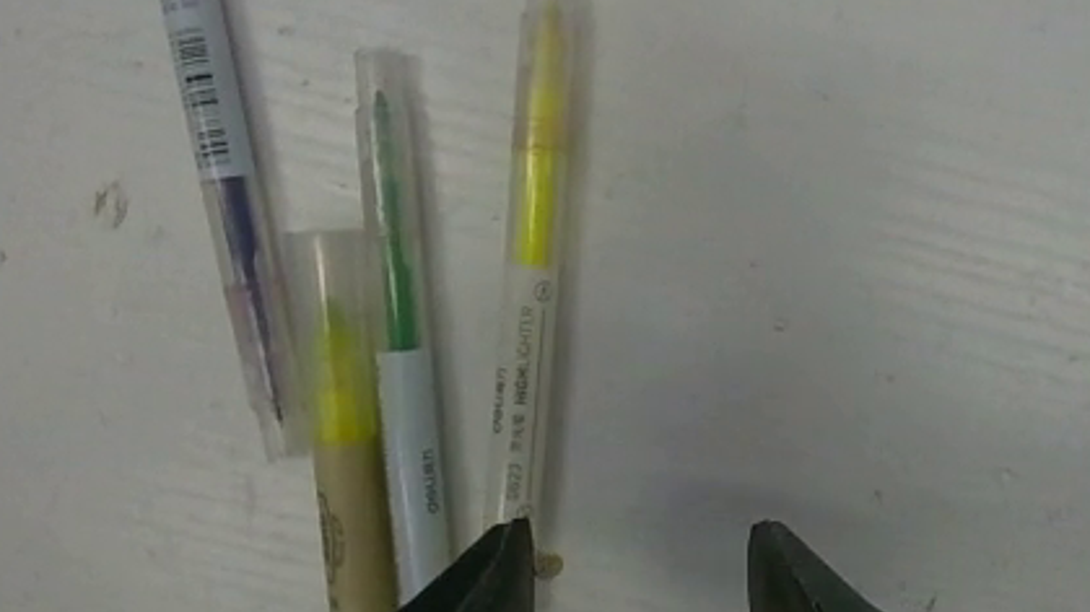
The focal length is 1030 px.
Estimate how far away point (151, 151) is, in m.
0.194
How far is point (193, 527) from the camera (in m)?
0.201
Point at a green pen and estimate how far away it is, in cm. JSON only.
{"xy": [408, 405], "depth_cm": 18.9}
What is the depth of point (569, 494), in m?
0.190
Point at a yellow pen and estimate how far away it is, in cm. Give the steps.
Position in the image: (328, 258)
Edge pixels: (313, 437), (378, 431)
Size in pixels = √((378 − 313)² + (437 − 431)²) = 65 px
True size ≈ 1.2 cm
Depth = focal length × true size ÷ size in pixels = 1030 × 1.2 ÷ 65 = 19.0 cm
